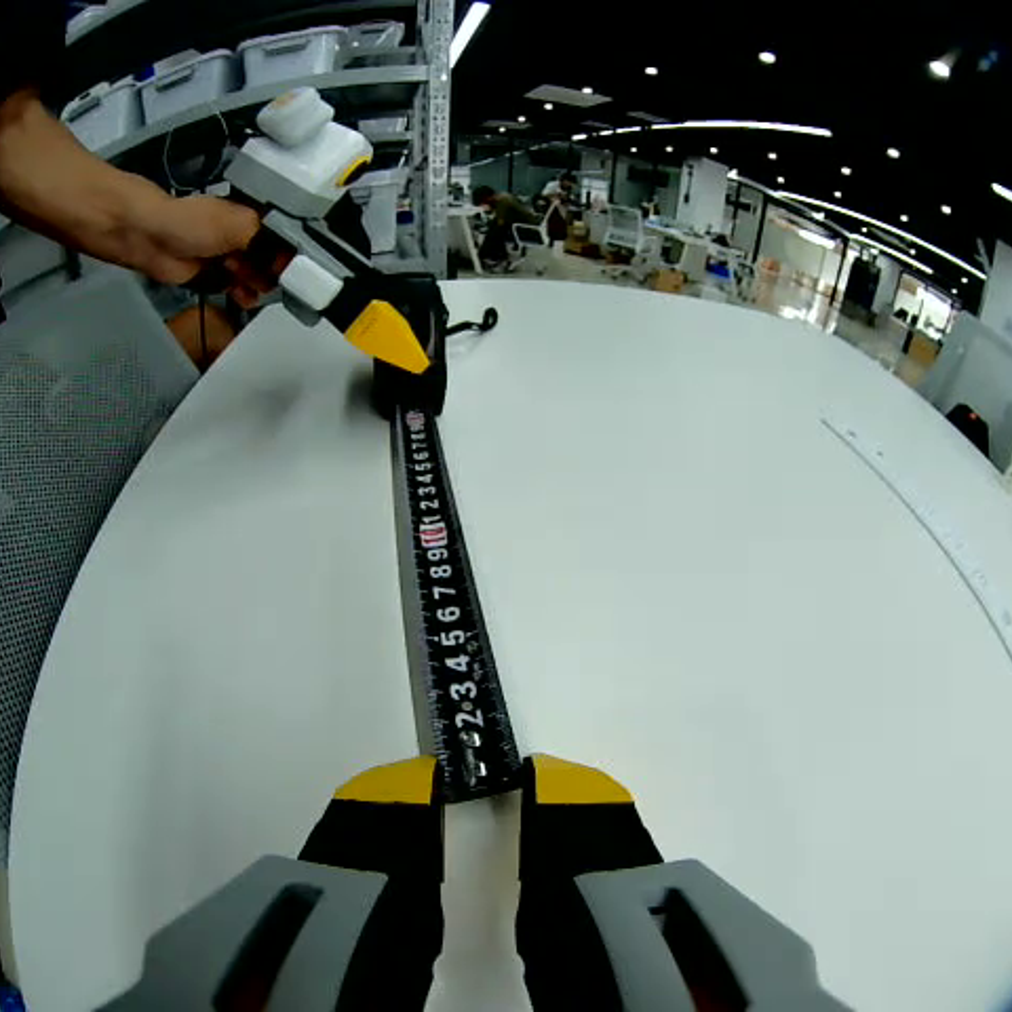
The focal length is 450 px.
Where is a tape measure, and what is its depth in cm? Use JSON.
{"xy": [458, 690], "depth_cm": 13.1}
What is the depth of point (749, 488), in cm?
23.3
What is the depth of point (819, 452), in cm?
27.4
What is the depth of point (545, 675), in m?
0.150
